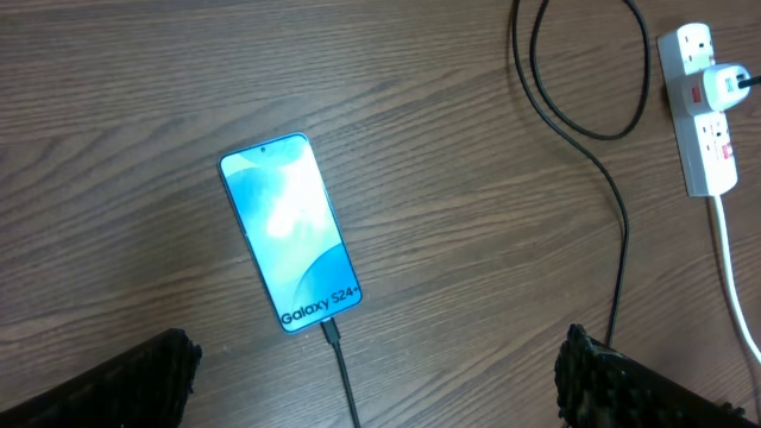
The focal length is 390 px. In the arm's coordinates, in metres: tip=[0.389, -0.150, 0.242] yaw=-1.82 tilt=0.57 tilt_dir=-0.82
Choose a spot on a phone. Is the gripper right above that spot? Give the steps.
Phone: at (270, 171)
Where the gripper would land: (286, 259)
Gap right in the image: about -0.014 m
Gap up in the image: about 0.073 m
Image right, in the arm's axes = (cos(yaw), sin(yaw)) = (cos(-1.82), sin(-1.82)) = (-0.247, -0.969)
Image up, in the arm's axes = (-sin(yaw), cos(yaw)) = (0.969, -0.247)
Move = gap right * image right + gap up * image up = -0.014 * (-0.247, -0.969) + 0.073 * (0.969, -0.247) = (0.074, -0.004) m
Goal = tip + move = (0.389, -0.150) + (0.074, -0.004) = (0.463, -0.154) m
Length of the move = sqrt(0.074^2 + (-0.004)^2) = 0.074 m
Lined up (within 0.02 m)? 0.074 >= 0.02, so no
